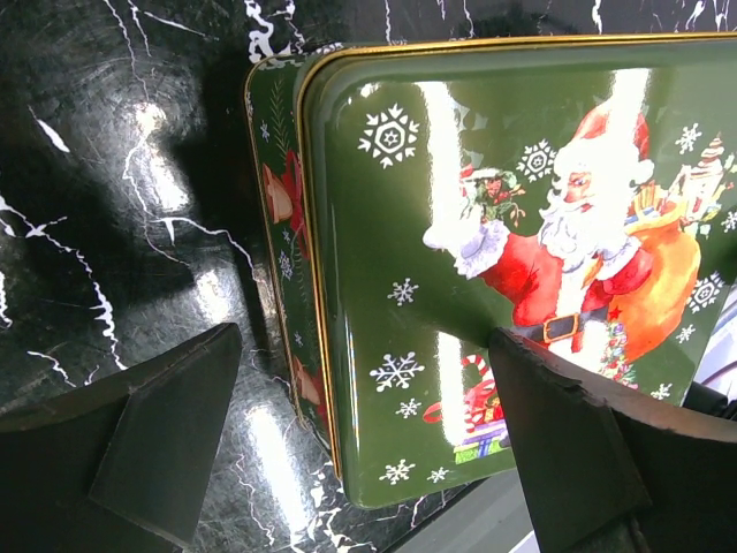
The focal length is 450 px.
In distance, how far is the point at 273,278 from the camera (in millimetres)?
180

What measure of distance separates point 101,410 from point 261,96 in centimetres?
10.2

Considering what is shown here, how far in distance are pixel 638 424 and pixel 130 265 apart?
15.2cm

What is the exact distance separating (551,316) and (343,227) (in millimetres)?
84

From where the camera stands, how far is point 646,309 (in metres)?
0.171

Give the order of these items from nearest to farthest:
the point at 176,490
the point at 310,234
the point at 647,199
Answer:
the point at 176,490, the point at 310,234, the point at 647,199

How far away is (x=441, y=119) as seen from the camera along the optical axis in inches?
4.33

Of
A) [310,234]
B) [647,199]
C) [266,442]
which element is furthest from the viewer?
[266,442]

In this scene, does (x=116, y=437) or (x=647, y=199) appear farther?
(x=647, y=199)

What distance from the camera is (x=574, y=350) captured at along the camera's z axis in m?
0.167

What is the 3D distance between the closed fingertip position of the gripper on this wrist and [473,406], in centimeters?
5.0

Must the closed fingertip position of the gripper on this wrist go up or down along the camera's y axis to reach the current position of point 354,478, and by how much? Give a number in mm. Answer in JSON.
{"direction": "down", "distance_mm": 54}

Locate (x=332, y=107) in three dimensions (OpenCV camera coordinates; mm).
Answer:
(-9, -39, 102)

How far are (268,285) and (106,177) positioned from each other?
7.0cm

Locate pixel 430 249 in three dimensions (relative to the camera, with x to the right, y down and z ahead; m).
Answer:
(0.017, -0.009, 0.126)

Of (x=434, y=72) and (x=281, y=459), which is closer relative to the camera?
(x=434, y=72)

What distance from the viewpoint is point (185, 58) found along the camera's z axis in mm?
141

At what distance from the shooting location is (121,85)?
0.440ft

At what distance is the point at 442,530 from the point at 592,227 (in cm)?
27.7

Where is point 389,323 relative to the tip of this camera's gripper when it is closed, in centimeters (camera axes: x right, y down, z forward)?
(0.8, -0.7, -1.6)

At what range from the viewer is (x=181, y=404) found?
10.4cm

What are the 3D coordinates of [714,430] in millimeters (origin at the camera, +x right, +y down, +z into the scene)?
(53, 23, 68)

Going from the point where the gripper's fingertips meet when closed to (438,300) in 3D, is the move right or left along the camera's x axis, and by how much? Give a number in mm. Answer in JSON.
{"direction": "right", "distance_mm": 22}

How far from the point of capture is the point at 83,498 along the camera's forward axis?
0.069 m

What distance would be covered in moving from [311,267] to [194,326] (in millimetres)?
69

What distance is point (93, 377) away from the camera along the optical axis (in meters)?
0.158

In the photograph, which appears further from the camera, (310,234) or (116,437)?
(310,234)
